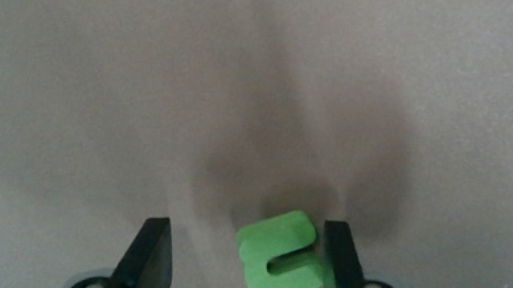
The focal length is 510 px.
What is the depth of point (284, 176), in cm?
15.8
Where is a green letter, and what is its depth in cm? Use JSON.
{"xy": [280, 255], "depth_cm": 15.6}
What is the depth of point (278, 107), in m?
0.154
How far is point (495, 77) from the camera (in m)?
0.146
